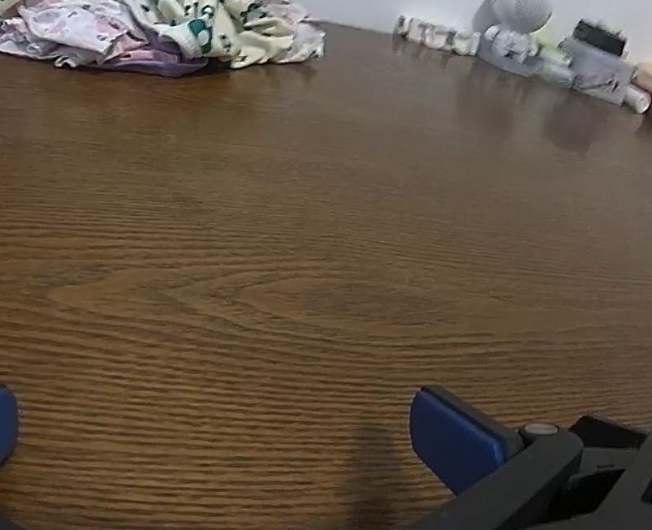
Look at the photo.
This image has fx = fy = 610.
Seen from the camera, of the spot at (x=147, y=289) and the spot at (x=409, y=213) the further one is the spot at (x=409, y=213).
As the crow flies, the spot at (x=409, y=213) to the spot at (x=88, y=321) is 18 cm.
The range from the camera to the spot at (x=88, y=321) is 19 cm.
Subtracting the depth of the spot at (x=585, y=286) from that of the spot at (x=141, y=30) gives 12 cm.
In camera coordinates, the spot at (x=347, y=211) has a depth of 30 cm.
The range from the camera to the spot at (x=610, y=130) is 64 cm.
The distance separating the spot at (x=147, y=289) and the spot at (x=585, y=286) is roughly 22 cm.
